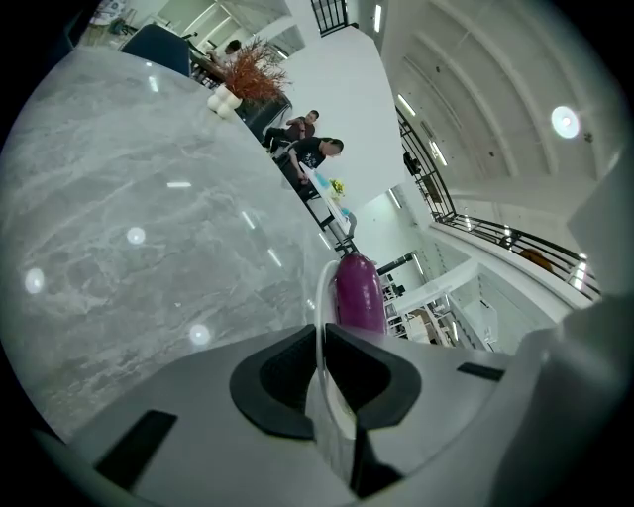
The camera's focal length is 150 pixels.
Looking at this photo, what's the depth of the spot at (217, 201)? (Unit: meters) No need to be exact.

~0.2 meters

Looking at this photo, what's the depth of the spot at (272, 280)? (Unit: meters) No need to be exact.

~0.2 meters

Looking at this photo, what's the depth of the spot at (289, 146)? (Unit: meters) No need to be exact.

~1.6 meters

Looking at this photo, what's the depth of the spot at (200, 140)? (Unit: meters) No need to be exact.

~0.2 meters

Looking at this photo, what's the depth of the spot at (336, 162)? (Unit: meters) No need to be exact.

~2.7 meters

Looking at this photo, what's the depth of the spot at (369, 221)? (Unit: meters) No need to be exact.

~5.4 meters

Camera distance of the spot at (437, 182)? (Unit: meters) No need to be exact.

~3.9 meters

